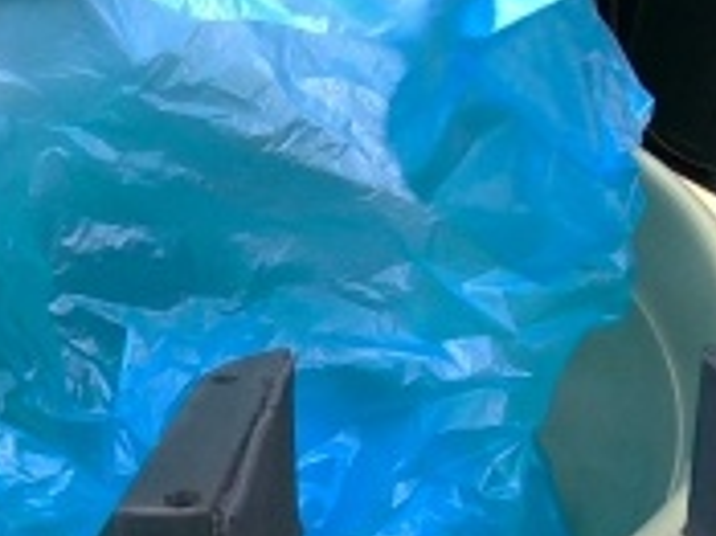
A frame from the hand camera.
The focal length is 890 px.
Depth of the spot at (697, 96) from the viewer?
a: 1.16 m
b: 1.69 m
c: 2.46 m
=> b
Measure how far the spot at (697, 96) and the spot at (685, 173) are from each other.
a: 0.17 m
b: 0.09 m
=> a
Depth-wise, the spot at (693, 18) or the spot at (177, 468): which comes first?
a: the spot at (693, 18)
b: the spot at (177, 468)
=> b
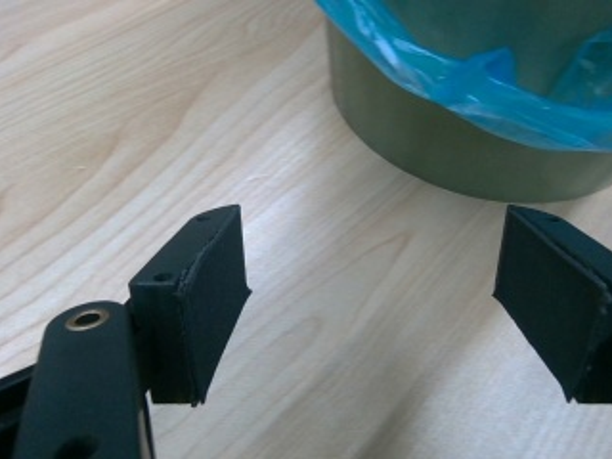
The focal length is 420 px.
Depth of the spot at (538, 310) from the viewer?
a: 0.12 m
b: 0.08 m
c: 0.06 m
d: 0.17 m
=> b
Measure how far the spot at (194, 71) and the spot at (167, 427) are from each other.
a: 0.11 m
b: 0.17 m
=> b
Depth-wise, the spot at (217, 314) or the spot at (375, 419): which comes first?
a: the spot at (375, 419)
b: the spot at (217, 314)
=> b
